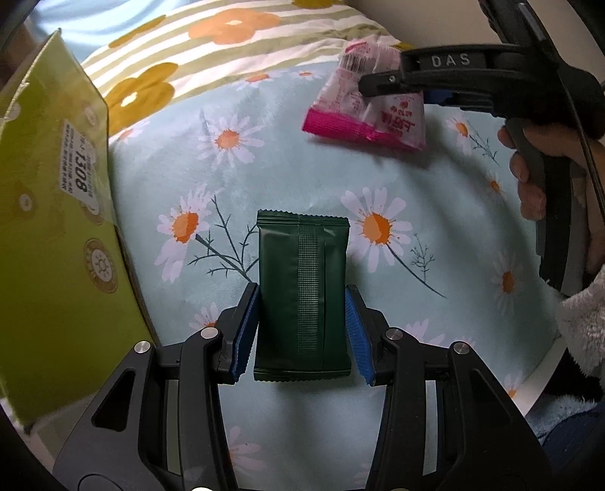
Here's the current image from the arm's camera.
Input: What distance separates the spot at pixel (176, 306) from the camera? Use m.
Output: 0.131
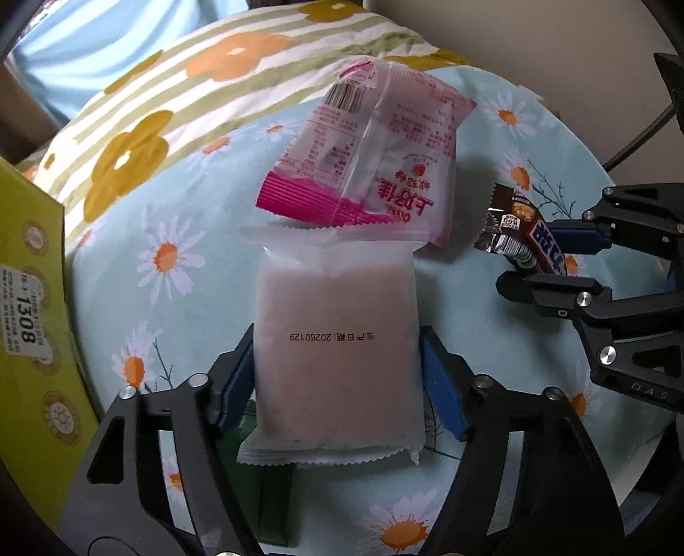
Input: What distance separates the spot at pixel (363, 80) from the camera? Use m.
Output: 0.113
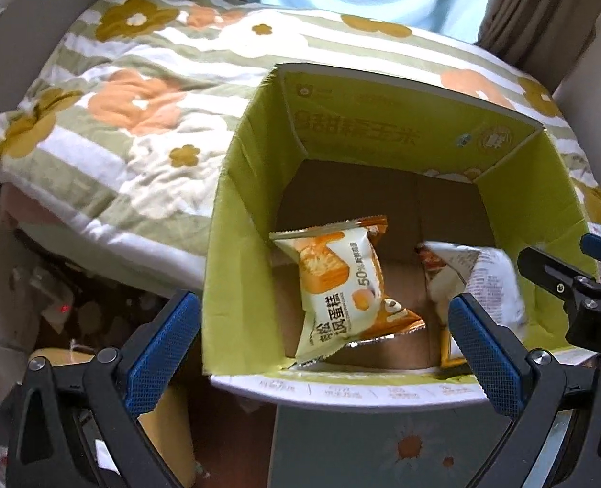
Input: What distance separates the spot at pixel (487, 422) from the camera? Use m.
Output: 0.228
